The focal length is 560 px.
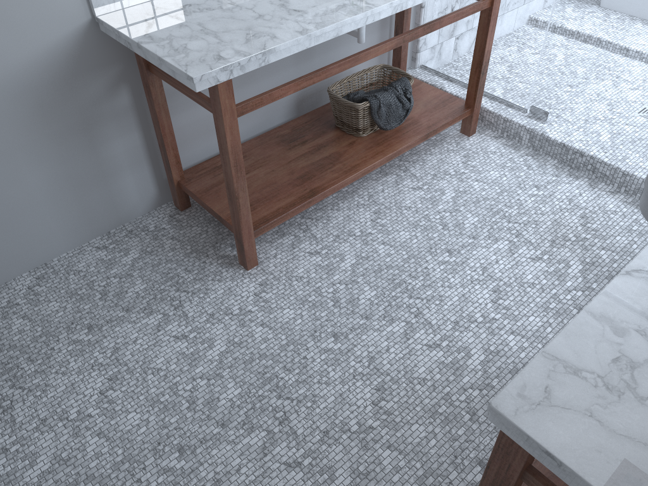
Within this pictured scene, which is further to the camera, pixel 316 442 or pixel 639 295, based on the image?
pixel 316 442

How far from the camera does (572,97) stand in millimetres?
4369

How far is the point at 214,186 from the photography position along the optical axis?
7.81 feet

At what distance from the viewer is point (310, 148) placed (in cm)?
257

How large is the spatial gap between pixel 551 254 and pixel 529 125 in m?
0.81

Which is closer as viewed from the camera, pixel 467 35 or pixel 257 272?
pixel 257 272

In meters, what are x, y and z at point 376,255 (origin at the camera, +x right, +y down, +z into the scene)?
(0.21, 0.05, 2.29)

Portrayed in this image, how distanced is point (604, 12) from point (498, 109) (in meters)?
2.85

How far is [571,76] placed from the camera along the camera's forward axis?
14.8 feet

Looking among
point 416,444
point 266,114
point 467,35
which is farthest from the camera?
point 467,35

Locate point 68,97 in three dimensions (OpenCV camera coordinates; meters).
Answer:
(-0.92, -0.52, 2.02)

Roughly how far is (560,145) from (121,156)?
2002mm

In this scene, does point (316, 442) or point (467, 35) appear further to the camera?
point (467, 35)

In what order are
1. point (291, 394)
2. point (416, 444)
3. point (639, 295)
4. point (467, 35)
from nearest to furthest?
1. point (639, 295)
2. point (416, 444)
3. point (291, 394)
4. point (467, 35)

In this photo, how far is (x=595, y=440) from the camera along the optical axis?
0.89m

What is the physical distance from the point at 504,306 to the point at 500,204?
604 millimetres

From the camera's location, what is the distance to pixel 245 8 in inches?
76.6

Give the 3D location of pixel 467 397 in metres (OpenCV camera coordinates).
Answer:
(0.46, 0.50, 1.81)

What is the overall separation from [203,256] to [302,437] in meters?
0.91

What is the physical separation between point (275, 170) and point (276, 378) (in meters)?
0.97

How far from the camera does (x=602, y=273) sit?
2.19 m

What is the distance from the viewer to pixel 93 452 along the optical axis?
169cm

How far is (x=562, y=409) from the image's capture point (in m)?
0.93
